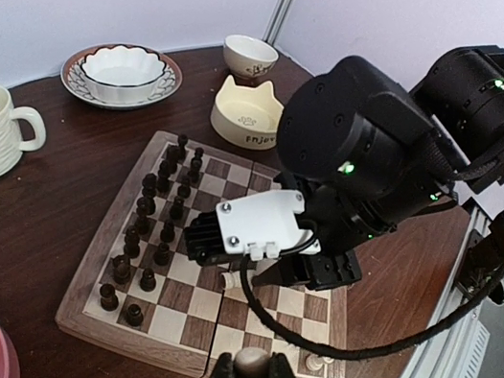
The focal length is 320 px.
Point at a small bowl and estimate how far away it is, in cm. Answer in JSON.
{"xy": [243, 57], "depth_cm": 58.5}
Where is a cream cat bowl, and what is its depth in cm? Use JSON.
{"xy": [252, 132], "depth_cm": 48.1}
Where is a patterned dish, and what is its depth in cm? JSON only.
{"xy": [169, 82], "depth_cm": 50.4}
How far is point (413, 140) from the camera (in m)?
0.16
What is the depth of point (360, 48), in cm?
72.6
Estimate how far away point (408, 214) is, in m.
0.20
